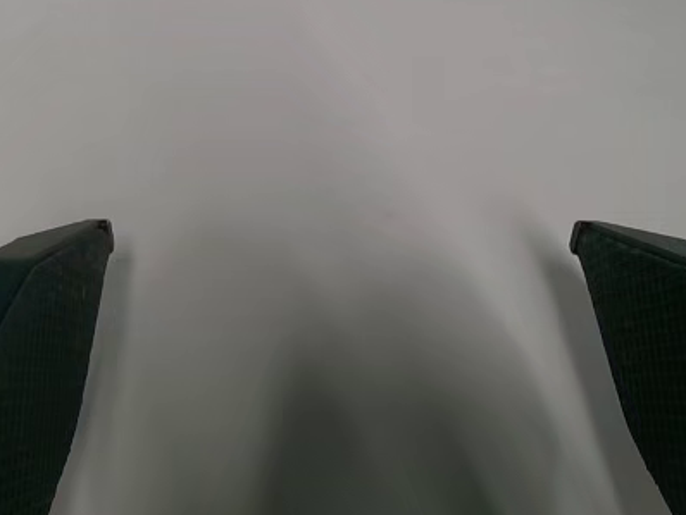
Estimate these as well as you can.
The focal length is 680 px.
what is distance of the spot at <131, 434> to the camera approximately 9.5cm
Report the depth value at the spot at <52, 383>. approximately 7.6cm
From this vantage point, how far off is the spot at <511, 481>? approximately 9.9cm
